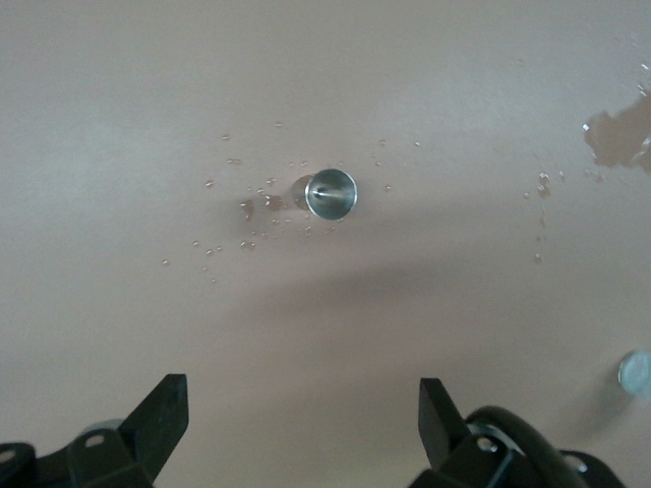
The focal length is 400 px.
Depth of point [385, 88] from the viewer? approx. 47.5 centimetres
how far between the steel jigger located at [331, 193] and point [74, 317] approx. 31.7 centimetres
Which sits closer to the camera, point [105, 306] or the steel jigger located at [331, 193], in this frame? the steel jigger located at [331, 193]
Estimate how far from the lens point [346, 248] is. approx. 49.3 centimetres
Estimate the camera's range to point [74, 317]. approx. 43.1 centimetres
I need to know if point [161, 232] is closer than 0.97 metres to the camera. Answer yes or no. yes
